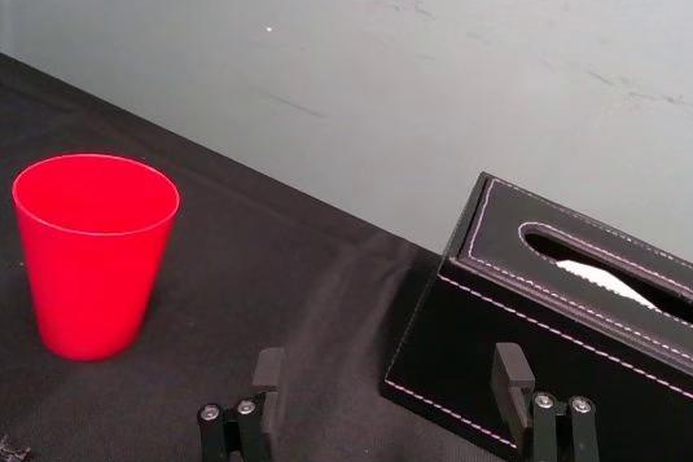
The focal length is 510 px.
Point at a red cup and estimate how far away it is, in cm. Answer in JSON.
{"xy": [96, 250], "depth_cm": 19.5}
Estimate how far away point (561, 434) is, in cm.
14.8
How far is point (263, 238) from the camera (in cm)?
36.3
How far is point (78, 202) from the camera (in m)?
0.243
